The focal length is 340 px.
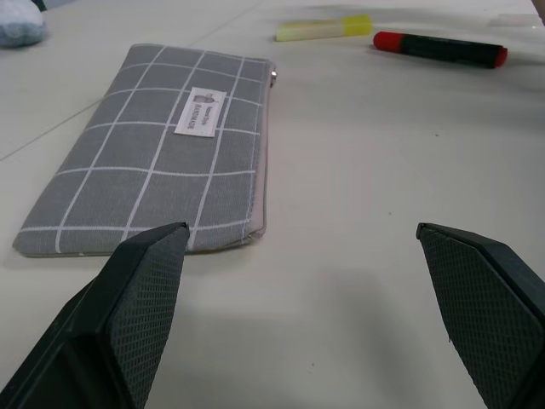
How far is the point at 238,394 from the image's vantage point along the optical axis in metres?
0.113

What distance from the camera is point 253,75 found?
262 millimetres

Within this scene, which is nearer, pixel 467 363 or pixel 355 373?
pixel 467 363

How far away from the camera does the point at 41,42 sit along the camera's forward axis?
1.483ft

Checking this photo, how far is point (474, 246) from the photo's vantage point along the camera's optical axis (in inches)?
2.97

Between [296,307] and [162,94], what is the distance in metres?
0.169

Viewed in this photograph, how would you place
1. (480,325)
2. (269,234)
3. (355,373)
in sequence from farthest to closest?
(269,234) → (355,373) → (480,325)

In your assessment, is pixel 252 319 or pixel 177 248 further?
pixel 252 319

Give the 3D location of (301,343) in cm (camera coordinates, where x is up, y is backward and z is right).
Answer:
(-5.2, -12.6, 1.1)

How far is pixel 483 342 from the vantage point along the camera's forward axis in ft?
0.231

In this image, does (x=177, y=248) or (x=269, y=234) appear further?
(x=269, y=234)

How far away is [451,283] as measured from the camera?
0.084 metres

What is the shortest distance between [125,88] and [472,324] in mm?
240

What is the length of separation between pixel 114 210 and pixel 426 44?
0.322m

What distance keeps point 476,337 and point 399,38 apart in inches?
13.42

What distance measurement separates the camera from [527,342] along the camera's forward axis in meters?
0.059

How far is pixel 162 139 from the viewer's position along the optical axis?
19.5 centimetres

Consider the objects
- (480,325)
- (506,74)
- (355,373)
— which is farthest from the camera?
(506,74)

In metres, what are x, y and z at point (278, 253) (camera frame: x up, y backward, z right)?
(-0.023, -0.159, 0.002)

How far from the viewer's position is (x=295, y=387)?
4.53 inches

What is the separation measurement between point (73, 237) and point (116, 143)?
0.063 metres

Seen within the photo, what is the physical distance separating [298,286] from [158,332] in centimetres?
7.6

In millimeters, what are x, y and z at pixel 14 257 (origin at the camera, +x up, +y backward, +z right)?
(-25, -158, -123)
